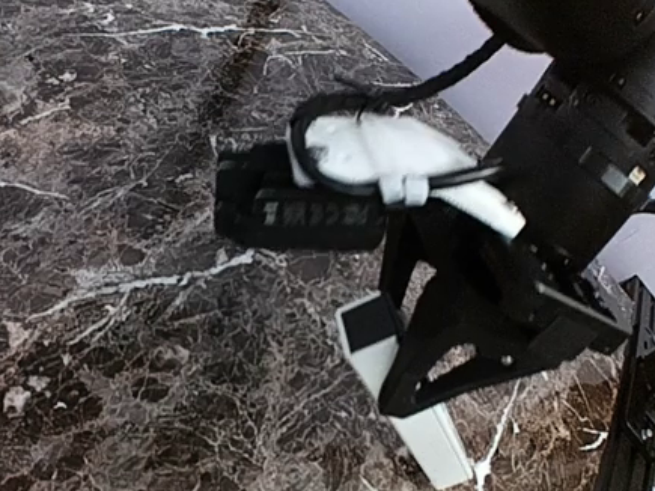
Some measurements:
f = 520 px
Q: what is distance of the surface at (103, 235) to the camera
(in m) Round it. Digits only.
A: 0.29
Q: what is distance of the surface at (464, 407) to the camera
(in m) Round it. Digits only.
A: 0.35
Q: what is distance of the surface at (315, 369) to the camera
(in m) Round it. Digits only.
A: 0.31
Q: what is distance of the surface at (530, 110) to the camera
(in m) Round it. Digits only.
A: 0.17
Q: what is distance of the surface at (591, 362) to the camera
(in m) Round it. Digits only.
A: 0.47
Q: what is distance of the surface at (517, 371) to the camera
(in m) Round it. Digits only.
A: 0.19
